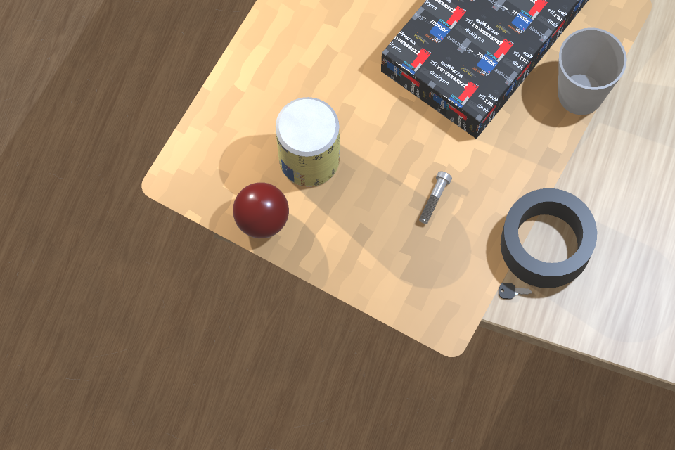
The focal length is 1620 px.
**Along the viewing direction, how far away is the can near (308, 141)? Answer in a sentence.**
In camera coordinates, the can near (308, 141) has a depth of 1.87 m.

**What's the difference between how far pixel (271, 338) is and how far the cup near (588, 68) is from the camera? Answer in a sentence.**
The depth of pixel (271, 338) minus the depth of the cup near (588, 68) comes out to 0.63 m.

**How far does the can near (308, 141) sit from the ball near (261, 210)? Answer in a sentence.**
The distance separating the ball near (261, 210) and the can near (308, 141) is roughly 0.10 m.

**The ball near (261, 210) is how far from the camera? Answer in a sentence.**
From the lens, the ball near (261, 210) is about 1.89 m away.

